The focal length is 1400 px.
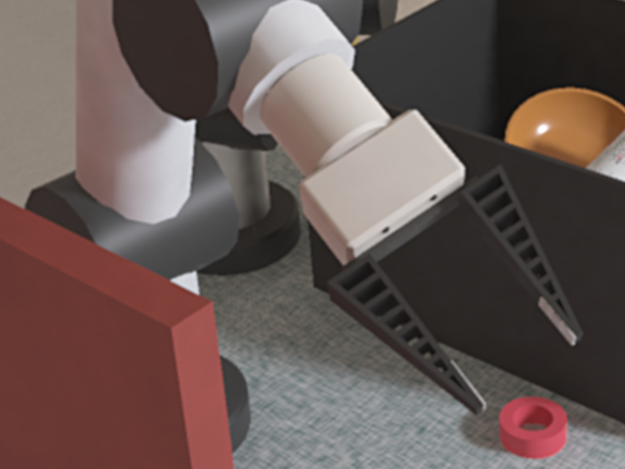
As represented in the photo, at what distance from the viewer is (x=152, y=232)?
39.72 inches

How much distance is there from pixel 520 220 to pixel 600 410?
383 mm

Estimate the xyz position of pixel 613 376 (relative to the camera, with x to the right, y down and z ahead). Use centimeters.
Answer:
(23.9, 11.3, 110.9)

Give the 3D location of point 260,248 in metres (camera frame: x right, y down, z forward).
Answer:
(-0.049, 0.013, 1.339)

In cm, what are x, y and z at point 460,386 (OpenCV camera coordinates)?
(8.2, 8.4, 77.3)

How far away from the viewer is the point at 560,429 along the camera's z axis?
1098mm

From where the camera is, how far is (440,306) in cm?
121.3

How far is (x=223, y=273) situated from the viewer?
1345mm

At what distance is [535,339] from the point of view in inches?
45.32

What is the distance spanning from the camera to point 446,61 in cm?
136.3

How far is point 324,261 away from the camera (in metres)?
1.294

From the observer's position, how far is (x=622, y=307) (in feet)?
3.510

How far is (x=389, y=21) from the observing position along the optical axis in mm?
1478
